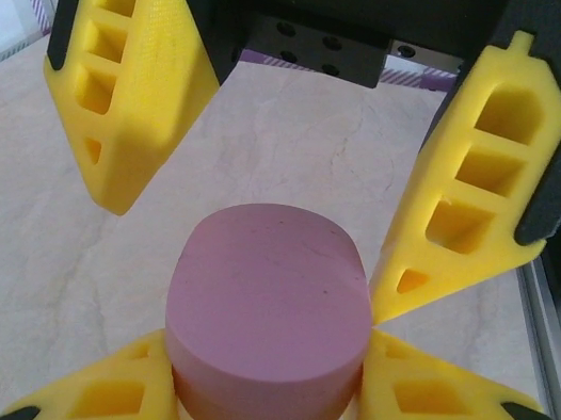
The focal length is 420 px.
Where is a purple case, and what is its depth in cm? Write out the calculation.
Location: (268, 297)
Edges: (165, 327), (370, 327)
Size in pixels = 370 - 165 = 205 px
Real size: about 3.5 cm
Depth = focal length * real size / size in pixels = 420 * 3.5 / 205 = 7.2 cm
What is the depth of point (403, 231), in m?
0.085
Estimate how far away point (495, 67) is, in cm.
7.9
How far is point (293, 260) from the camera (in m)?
0.084
